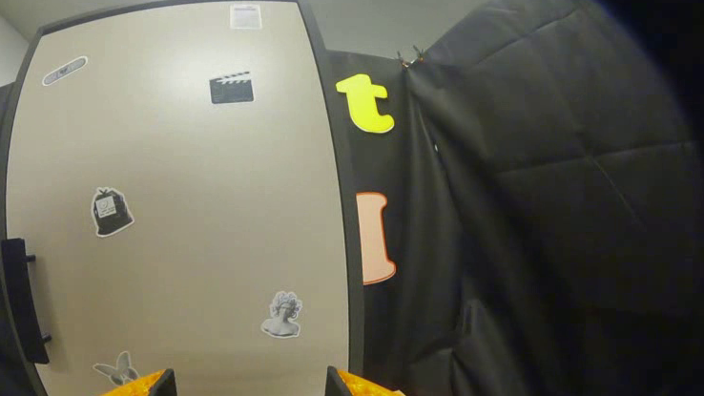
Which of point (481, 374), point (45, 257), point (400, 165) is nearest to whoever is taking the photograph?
point (45, 257)

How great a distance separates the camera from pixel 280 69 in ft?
0.905

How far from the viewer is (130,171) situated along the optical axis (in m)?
0.207

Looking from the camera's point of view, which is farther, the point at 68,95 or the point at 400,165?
the point at 400,165

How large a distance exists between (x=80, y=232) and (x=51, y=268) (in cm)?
5.1

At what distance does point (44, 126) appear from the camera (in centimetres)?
17.1

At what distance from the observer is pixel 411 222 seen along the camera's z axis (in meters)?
0.741

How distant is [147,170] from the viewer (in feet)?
0.700

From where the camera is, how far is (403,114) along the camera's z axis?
32.07 inches

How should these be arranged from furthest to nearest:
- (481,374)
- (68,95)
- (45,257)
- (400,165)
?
1. (400,165)
2. (481,374)
3. (68,95)
4. (45,257)

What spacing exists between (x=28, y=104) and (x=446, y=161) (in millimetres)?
801

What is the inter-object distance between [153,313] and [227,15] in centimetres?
35.9

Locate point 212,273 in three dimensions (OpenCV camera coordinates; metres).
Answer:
(-0.113, 0.070, 0.223)

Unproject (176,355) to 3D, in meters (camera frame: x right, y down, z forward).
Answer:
(-0.145, 0.155, 0.198)

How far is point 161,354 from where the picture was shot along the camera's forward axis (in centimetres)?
19.3

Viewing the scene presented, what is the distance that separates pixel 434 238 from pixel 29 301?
2.481ft

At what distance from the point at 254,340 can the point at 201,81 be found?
275 millimetres

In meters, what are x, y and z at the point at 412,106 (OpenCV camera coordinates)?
(0.185, -0.289, 0.819)

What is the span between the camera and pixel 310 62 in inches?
11.37

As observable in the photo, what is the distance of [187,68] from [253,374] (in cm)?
33.8

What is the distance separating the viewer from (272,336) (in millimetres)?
236

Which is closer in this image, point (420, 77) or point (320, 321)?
point (320, 321)

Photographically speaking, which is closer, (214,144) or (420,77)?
(214,144)
